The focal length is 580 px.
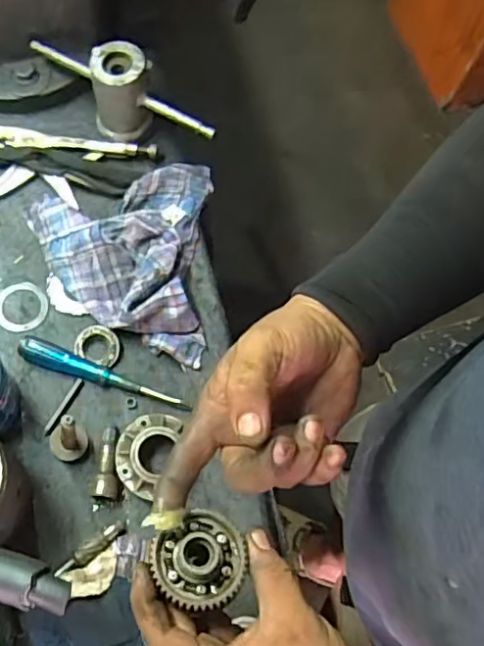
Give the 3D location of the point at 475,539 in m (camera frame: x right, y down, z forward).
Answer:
(0.124, 0.118, 0.330)

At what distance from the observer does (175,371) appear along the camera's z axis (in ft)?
2.142

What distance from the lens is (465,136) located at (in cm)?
45.0

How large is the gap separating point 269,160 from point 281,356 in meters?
1.444

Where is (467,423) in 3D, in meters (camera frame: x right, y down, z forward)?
(0.125, 0.059, 0.352)

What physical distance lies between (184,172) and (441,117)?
53.56 inches

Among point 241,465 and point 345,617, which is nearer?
point 241,465

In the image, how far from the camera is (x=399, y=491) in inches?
16.43

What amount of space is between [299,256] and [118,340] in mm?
1108

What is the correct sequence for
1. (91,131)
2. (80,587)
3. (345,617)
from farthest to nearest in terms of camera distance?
(91,131), (345,617), (80,587)

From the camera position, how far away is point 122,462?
0.589 m

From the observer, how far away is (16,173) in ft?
2.344

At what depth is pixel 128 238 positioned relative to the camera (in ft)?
2.200

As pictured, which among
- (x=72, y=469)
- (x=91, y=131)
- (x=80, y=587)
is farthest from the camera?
(x=91, y=131)

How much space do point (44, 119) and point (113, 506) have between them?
1.698 feet

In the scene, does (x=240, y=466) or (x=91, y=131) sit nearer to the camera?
(x=240, y=466)

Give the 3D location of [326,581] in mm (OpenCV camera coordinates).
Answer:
(178, 563, 1262)

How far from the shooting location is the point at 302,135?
1.763 metres

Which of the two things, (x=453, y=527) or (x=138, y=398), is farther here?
(x=138, y=398)

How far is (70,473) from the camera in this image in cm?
59.2

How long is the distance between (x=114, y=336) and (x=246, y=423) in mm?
337

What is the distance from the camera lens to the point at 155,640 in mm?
333

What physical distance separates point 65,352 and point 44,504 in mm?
166
